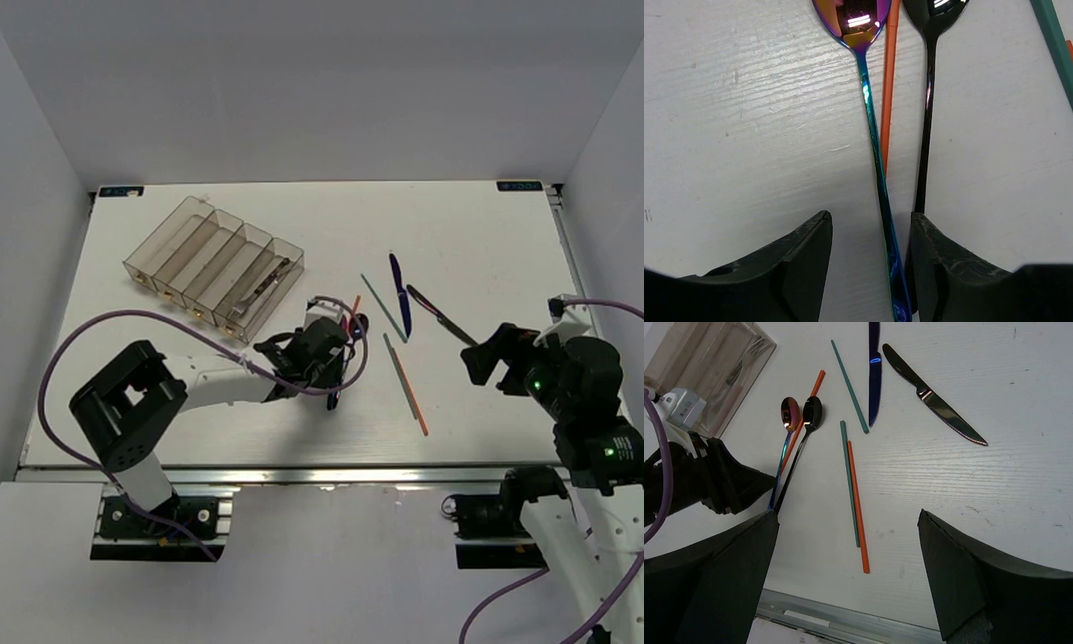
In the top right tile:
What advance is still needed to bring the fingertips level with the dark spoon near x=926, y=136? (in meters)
0.041
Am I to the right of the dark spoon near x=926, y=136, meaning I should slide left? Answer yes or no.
no
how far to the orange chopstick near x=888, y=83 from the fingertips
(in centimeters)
7.0
